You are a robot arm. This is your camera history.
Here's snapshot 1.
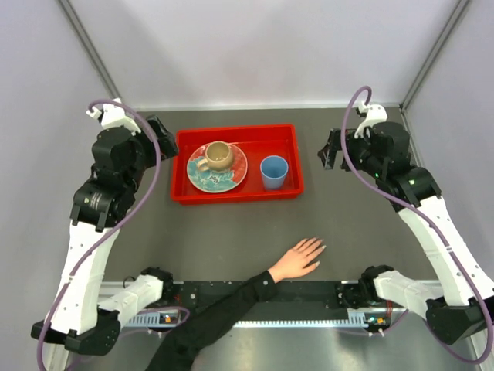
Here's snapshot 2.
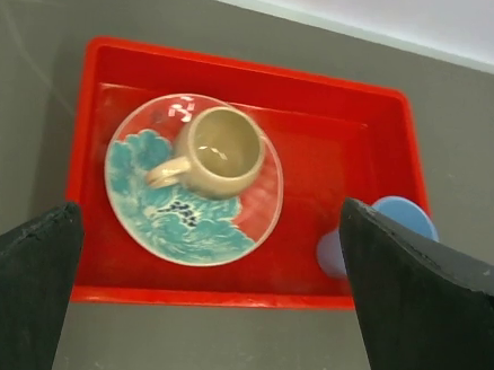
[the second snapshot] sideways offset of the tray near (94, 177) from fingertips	Left: 135 mm
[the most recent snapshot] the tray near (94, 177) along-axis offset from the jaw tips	227 mm
